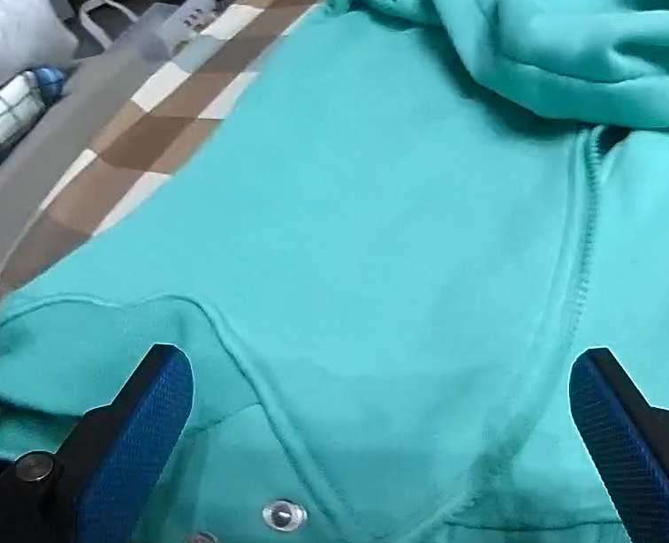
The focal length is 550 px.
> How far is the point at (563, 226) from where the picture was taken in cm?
19.5 centimetres.
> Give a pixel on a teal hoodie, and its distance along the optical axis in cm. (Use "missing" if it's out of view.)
(546, 211), 20.4 centimetres
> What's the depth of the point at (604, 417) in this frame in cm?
9.1 centimetres.
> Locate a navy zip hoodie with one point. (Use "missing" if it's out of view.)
missing
